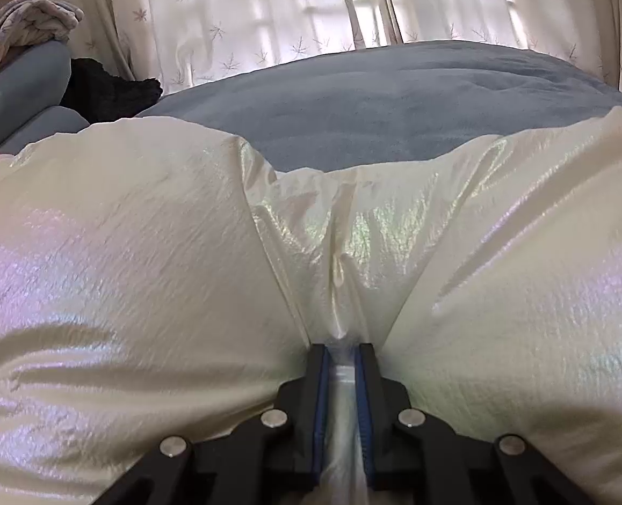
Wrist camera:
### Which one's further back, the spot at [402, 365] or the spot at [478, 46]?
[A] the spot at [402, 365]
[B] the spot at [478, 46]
[B]

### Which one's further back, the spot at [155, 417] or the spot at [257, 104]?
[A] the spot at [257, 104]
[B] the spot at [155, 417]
[A]

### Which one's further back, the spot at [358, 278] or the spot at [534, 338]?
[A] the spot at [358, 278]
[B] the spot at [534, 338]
[A]

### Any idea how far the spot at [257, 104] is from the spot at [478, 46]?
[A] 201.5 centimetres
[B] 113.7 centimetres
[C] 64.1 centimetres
[C]

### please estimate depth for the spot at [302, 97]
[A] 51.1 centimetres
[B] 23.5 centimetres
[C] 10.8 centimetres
[A]

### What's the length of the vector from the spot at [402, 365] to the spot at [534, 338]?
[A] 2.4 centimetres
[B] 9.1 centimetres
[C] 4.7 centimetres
[C]

